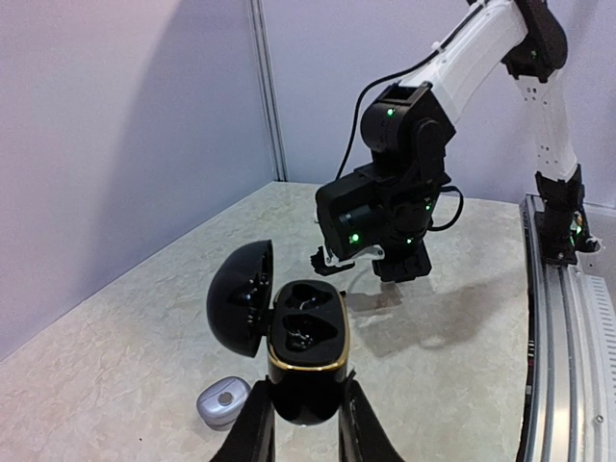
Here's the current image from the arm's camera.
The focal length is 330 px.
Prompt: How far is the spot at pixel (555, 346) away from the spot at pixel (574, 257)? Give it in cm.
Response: 21.9

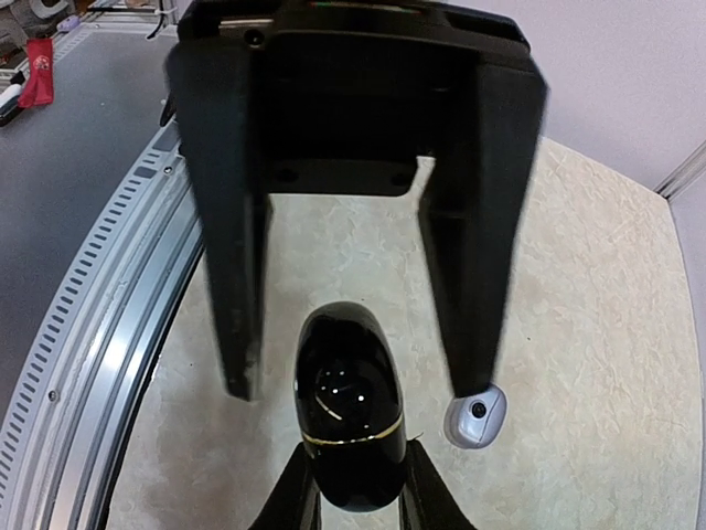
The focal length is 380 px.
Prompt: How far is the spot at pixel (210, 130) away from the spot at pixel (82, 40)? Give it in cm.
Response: 77.1

